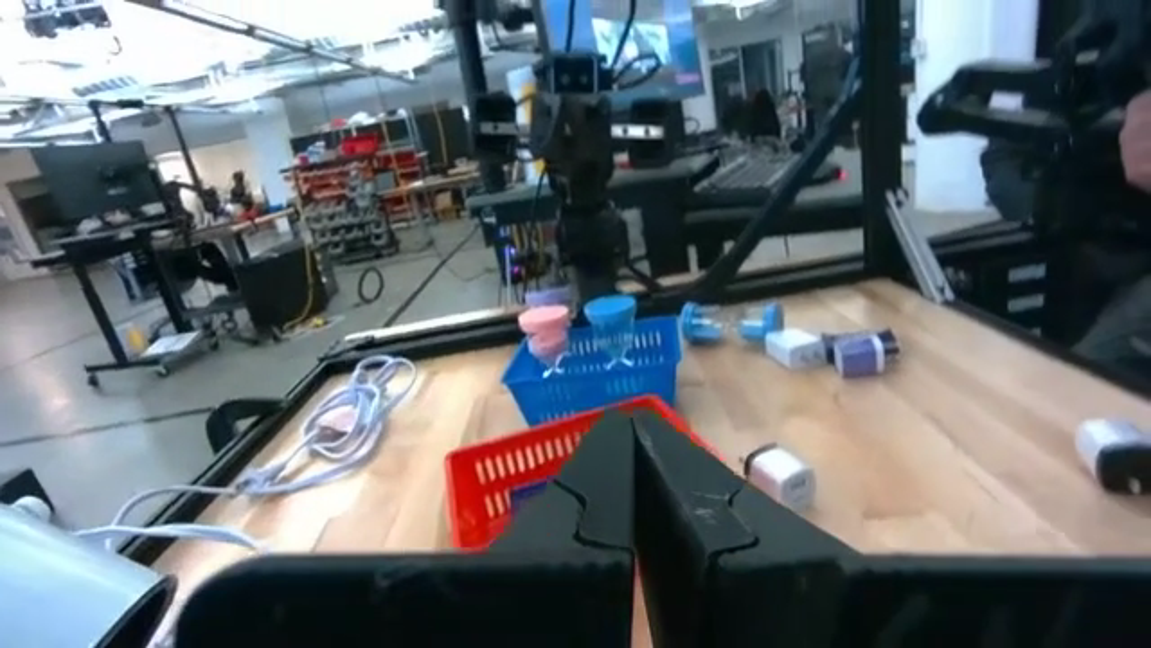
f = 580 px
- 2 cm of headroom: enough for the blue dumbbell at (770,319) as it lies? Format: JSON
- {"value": false}
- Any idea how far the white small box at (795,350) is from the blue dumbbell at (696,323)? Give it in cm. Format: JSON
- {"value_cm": 13}
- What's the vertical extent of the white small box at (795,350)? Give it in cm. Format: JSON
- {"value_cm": 2}
